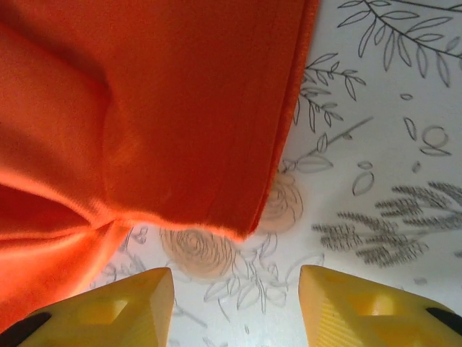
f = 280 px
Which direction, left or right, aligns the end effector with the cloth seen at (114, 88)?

Left

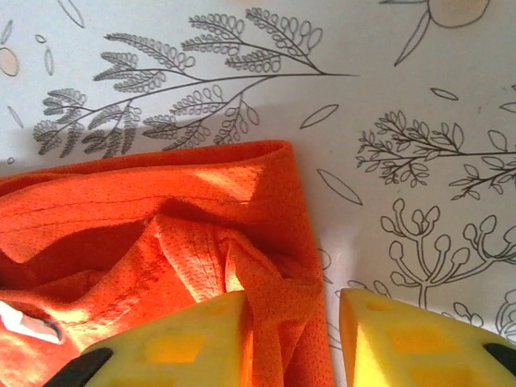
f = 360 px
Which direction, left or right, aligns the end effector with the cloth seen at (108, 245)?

Left

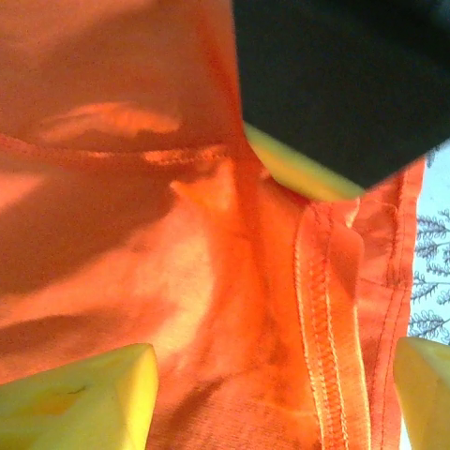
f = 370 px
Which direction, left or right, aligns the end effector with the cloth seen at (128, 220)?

Left

